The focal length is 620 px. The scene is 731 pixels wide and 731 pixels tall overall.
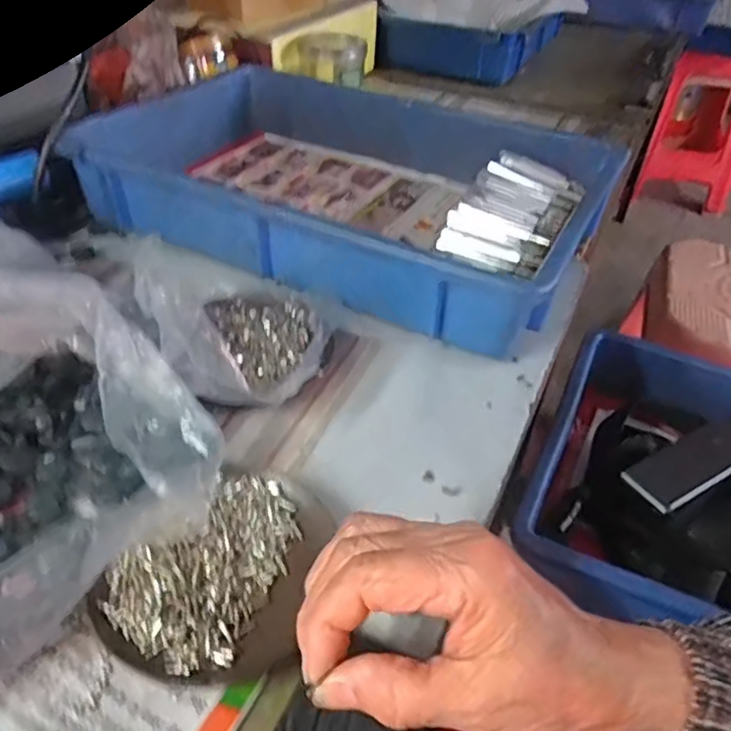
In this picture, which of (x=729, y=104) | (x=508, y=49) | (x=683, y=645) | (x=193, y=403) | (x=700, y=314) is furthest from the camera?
(x=729, y=104)

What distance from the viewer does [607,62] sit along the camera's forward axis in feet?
4.10

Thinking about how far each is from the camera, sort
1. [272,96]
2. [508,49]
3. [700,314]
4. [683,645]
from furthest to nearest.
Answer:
[508,49]
[700,314]
[272,96]
[683,645]

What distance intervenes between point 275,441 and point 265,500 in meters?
0.05

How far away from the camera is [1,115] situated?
1.811ft

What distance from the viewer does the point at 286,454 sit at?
0.37 meters

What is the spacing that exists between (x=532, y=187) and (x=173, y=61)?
0.40 metres

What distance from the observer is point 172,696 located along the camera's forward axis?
10.31 inches

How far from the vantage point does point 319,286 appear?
1.545 ft

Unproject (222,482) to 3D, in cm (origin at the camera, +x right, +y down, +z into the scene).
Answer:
(-7.7, 6.3, 33.5)

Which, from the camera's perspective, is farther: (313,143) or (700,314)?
(700,314)

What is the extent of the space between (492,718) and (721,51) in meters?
2.31

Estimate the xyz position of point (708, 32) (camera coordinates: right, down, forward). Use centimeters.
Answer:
(103.9, -100.8, 187.3)

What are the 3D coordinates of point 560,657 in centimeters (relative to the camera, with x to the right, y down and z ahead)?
(6.5, 9.8, 20.8)

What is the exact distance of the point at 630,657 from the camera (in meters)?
0.22

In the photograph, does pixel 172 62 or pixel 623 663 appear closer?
pixel 623 663

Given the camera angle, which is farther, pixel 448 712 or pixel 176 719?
pixel 176 719

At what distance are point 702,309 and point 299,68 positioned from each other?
2.013 ft

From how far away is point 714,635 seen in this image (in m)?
0.25

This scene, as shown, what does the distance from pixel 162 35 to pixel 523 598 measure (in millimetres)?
659

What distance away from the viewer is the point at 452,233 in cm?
52.6

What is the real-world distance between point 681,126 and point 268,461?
256.1 cm

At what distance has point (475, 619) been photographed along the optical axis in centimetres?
20.4
